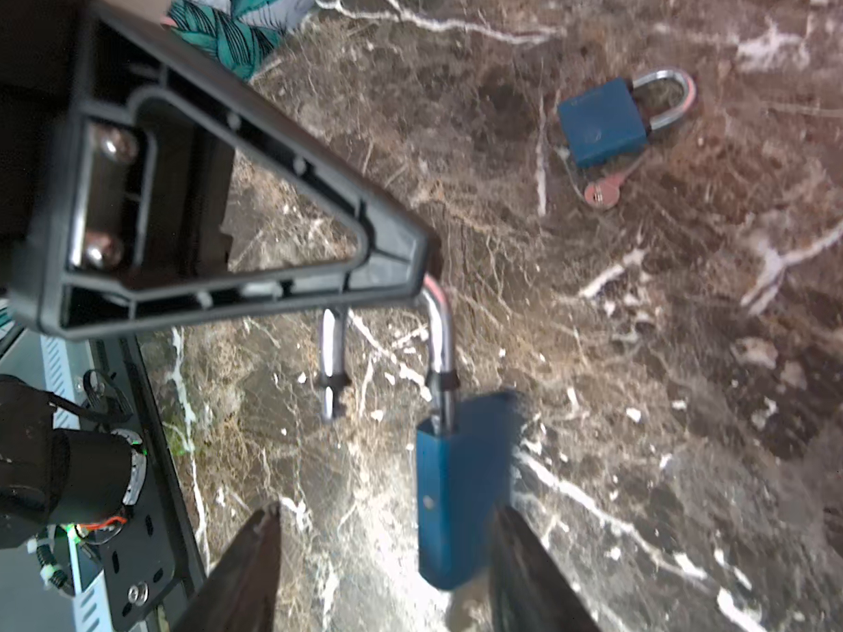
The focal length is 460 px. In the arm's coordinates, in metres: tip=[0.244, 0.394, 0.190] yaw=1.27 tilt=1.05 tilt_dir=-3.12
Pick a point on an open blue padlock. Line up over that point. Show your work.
Open blue padlock: pixel (460, 484)
Where the gripper would land: (405, 533)
Offset right in the picture: about 0.015 m
Offset up in the picture: about 0.009 m
Picture right, in the arm's axes = (cos(yaw), sin(yaw)) = (cos(1.27), sin(1.27)) = (0.296, 0.955)
Picture up, in the arm's axes = (-sin(yaw), cos(yaw)) = (-0.955, 0.296)
Move = offset right * picture right + offset up * picture up = 0.015 * (0.296, 0.955) + 0.009 * (-0.955, 0.296) = (-0.004, 0.017) m
New position = tip + move = (0.244, 0.394) + (-0.004, 0.017) = (0.240, 0.411) m
Distance to move = sqrt((-0.004)^2 + 0.017^2) = 0.017 m
Lined up before the move (within 0.02 m)? 0.017 < 0.02, so yes
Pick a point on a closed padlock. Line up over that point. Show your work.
Closed padlock: pixel (619, 118)
Where the gripper would land: (405, 533)
Offset right in the picture: about 0.082 m
Offset up in the picture: about 0.197 m
Picture right, in the arm's axes = (cos(yaw), sin(yaw)) = (cos(1.27), sin(1.27)) = (0.296, 0.955)
Picture up, in the arm's axes = (-sin(yaw), cos(yaw)) = (-0.955, 0.296)
Move = offset right * picture right + offset up * picture up = 0.082 * (0.296, 0.955) + 0.197 * (-0.955, 0.296) = (-0.164, 0.137) m
New position = tip + move = (0.244, 0.394) + (-0.164, 0.137) = (0.080, 0.531) m
Distance to move = sqrt((-0.164)^2 + 0.137^2) = 0.214 m
Lined up before the move (within 0.02 m)? 0.214 >= 0.02, so no
